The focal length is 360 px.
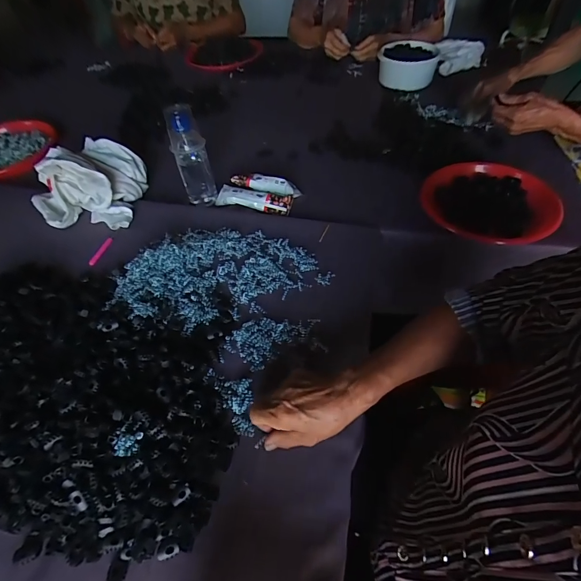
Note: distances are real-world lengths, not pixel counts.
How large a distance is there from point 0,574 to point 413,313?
2.540 feet

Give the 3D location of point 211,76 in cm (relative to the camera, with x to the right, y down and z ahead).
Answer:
(-25.8, -69.3, 115.8)

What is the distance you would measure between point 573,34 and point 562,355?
2.801 feet

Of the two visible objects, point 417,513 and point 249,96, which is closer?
point 417,513

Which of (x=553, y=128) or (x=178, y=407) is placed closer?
(x=178, y=407)

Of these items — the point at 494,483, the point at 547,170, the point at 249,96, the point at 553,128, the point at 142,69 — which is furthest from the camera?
the point at 249,96

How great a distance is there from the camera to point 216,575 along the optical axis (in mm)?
344

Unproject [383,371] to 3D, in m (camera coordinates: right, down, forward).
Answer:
(0.101, 0.087, 0.385)

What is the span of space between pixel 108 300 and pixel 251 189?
0.350 m

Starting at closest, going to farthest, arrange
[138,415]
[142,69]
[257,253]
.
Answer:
[138,415], [257,253], [142,69]

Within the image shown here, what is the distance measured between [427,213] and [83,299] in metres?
0.592

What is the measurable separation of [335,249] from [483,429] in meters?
0.495

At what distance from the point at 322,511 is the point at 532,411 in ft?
0.783

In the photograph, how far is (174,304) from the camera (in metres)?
0.545

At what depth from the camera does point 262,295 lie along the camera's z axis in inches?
21.83

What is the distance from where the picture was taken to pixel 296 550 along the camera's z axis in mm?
356

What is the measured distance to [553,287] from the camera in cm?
30.2

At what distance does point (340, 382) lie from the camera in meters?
0.392

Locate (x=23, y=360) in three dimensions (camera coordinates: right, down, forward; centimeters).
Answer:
(-36.4, 9.5, 48.8)

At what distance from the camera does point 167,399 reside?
42.0 cm

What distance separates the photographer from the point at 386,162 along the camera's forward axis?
0.802m

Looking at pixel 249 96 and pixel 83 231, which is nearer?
pixel 83 231

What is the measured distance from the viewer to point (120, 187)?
70.1 cm
